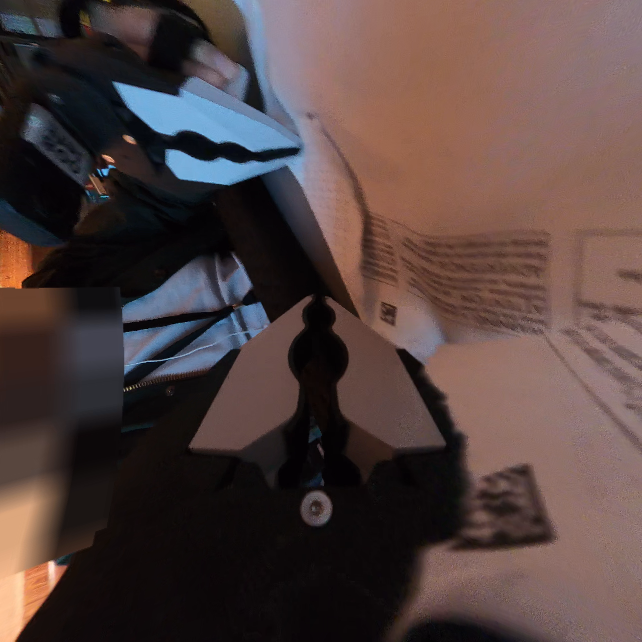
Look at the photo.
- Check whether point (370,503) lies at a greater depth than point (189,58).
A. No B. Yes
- A.
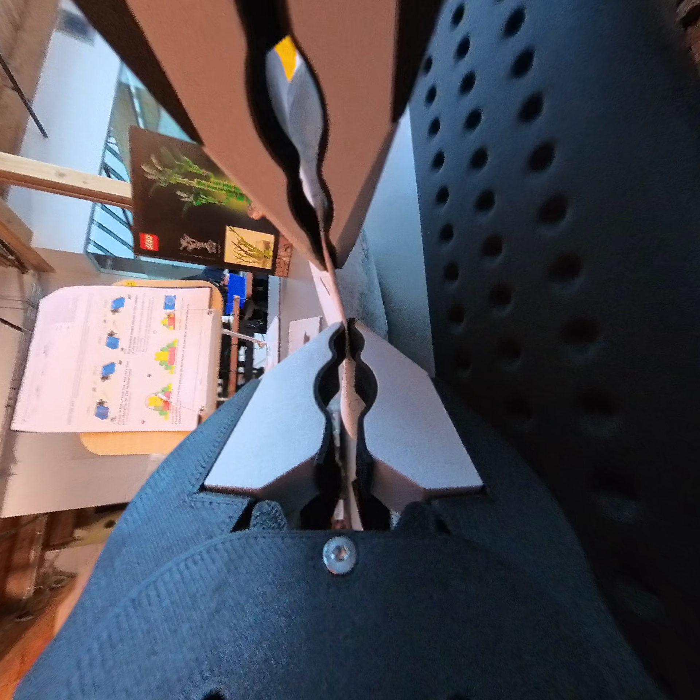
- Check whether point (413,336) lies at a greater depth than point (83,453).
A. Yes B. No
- B.
